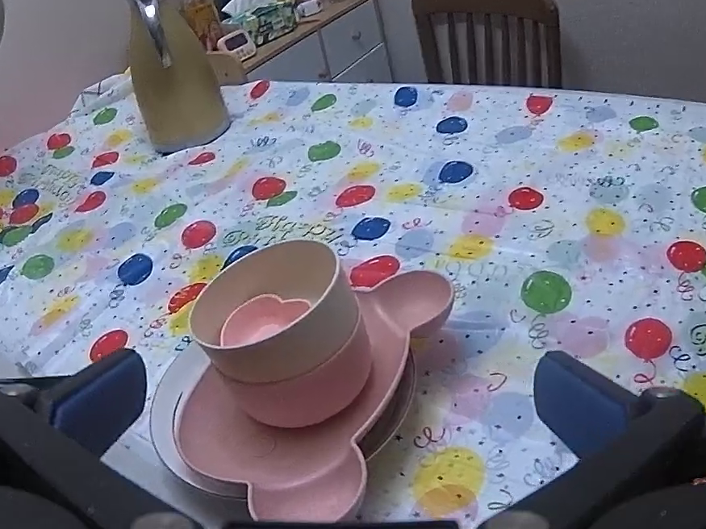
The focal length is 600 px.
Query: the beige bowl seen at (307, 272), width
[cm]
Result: 10.1
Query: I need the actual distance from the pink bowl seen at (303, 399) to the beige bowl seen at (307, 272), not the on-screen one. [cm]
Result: 9.4
